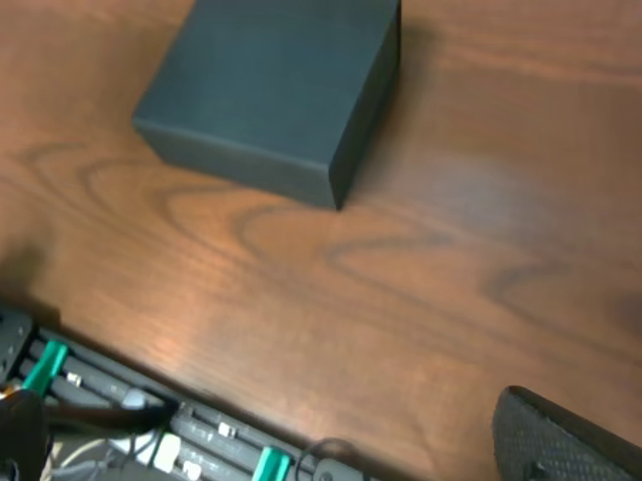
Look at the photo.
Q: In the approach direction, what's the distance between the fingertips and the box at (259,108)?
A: 33.7 cm.
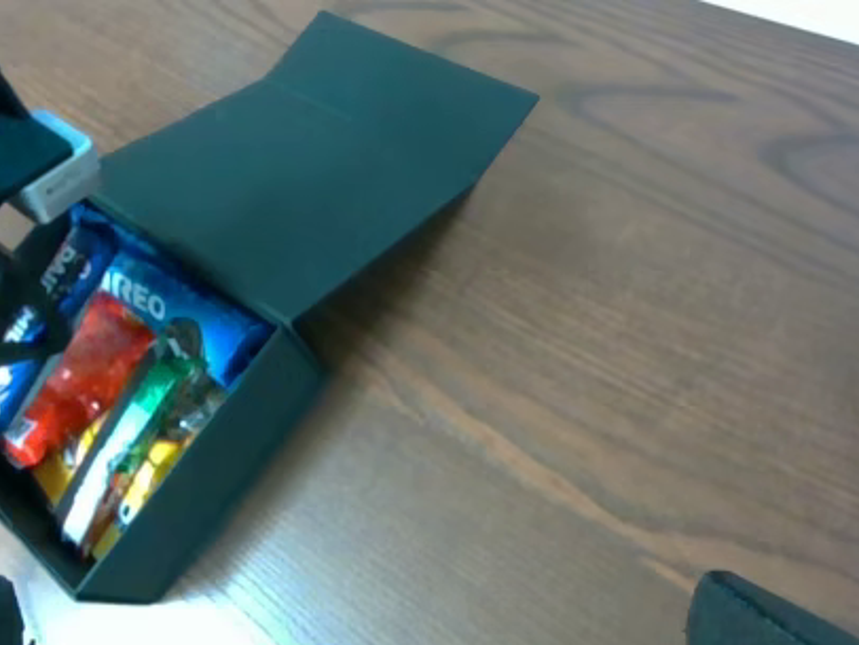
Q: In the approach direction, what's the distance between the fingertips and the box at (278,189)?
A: 38.2 cm.
